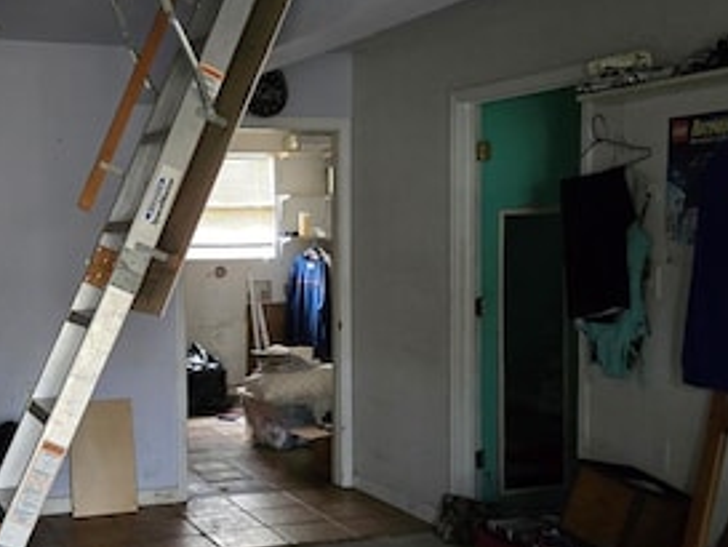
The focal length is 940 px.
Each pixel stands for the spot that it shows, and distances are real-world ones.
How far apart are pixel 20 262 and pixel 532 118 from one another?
2.46 m

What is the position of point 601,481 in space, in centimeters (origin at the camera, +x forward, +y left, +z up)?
(321, -75, -67)

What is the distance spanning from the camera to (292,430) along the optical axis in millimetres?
6056

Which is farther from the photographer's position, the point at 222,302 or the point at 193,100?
the point at 222,302

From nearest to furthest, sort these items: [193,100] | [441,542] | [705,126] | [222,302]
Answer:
1. [193,100]
2. [705,126]
3. [441,542]
4. [222,302]

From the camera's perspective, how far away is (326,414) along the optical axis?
244 inches

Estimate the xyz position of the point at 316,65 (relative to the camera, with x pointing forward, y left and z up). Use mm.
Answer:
(4989, 262, 1086)

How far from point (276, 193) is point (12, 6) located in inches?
175

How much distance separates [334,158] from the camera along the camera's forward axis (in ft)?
16.7

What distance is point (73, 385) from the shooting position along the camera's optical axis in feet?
7.14

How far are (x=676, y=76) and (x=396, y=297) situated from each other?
1980mm

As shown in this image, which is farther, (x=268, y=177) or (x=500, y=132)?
(x=268, y=177)

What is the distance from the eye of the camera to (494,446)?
452cm

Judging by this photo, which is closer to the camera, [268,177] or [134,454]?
[134,454]

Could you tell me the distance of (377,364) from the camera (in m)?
4.93

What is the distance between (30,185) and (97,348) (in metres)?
2.42

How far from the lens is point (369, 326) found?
16.4ft

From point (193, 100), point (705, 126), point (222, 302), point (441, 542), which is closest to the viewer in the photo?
point (193, 100)

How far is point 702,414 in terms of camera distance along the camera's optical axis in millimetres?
3218

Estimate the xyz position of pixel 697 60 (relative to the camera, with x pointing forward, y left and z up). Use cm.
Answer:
(312, -99, 65)

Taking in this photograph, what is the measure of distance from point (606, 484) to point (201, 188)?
1.73m

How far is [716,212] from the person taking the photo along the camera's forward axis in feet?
9.82

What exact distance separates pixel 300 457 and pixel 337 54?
94.7 inches
